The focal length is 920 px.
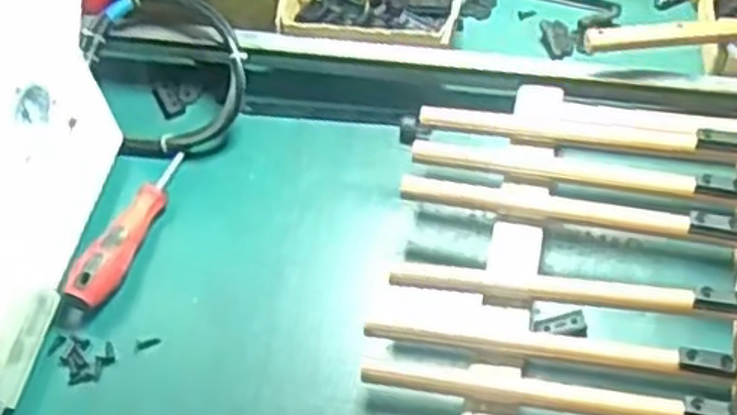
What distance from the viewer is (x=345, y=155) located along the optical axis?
731 millimetres

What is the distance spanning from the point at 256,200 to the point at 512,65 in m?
0.222

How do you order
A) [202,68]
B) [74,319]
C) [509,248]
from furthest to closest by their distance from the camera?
1. [202,68]
2. [74,319]
3. [509,248]

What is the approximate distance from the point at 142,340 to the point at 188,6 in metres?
0.262

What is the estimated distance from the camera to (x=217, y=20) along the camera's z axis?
2.362 feet

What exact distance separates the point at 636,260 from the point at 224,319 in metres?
0.300

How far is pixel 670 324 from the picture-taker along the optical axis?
633 millimetres

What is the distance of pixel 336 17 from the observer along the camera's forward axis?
2.563 ft

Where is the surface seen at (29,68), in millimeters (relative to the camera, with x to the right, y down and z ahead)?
(-209, -86, 589)

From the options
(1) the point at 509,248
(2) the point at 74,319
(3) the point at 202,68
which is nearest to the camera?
(1) the point at 509,248

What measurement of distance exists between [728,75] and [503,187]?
0.198 m

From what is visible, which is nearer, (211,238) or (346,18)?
(211,238)

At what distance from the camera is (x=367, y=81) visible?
728 millimetres

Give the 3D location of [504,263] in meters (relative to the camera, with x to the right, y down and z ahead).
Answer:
(0.091, 0.038, 0.609)

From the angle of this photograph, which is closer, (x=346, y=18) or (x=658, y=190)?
(x=658, y=190)

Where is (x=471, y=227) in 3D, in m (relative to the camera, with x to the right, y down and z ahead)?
(0.077, 0.015, 0.683)

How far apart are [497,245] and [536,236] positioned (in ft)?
0.091

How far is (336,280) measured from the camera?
67.7cm

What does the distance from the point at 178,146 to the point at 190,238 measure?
3.04 inches

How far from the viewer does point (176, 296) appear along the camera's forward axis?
0.677 meters

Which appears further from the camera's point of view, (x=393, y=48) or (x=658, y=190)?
(x=393, y=48)

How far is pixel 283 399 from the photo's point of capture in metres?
0.637

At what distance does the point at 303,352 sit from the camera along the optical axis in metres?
0.652
